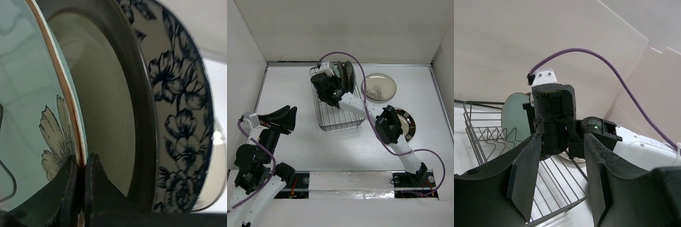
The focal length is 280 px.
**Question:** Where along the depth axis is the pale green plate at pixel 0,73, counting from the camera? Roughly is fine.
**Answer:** It's 20 centimetres away.

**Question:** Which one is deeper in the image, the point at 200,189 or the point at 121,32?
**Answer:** The point at 200,189 is more distant.

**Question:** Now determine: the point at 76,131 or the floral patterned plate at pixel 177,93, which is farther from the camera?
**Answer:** The floral patterned plate at pixel 177,93 is more distant.

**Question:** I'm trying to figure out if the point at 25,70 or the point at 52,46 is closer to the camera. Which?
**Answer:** The point at 52,46 is in front.

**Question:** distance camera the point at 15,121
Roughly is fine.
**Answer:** About 21 centimetres.

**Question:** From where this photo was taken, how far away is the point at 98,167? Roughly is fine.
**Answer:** The point at 98,167 sits about 12 centimetres away.

